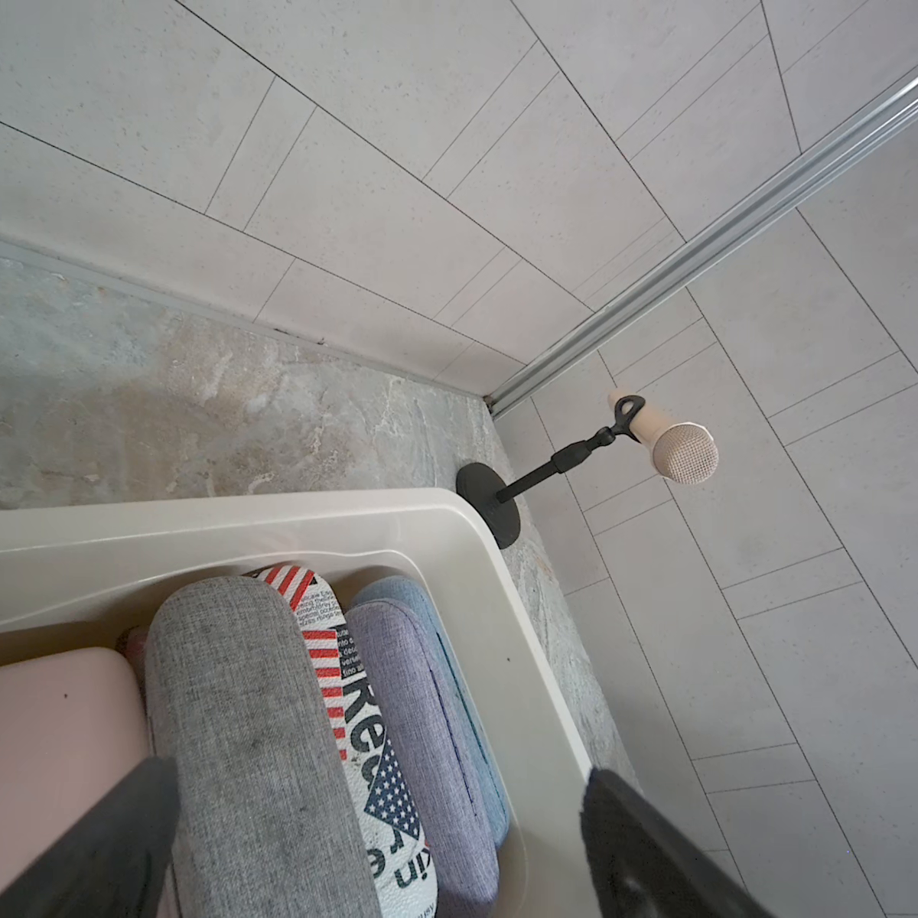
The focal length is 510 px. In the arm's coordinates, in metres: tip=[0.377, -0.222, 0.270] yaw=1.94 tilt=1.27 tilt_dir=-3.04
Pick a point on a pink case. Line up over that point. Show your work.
Pink case: at (6, 750)
Where the gripper would land: (40, 875)
Offset right in the image ≈ -0.048 m
Offset up in the image ≈ 0.018 m
Image right, in the arm's axes = (cos(yaw), sin(yaw)) = (cos(1.94), sin(1.94)) = (-0.361, 0.933)
Image up, in the arm's axes = (-sin(yaw), cos(yaw)) = (-0.933, -0.361)
Move = offset right · image right + offset up · image up = -0.048 · (-0.361, 0.933) + 0.018 · (-0.933, -0.361) = (0.001, -0.051) m
Target = tip + move = (0.377, -0.222) + (0.001, -0.051) = (0.378, -0.273) m
Distance to move = √(0.001² + (-0.051)²) = 0.051 m
Lined up before the move (within 0.02 m)? 0.051 ≥ 0.02, so no
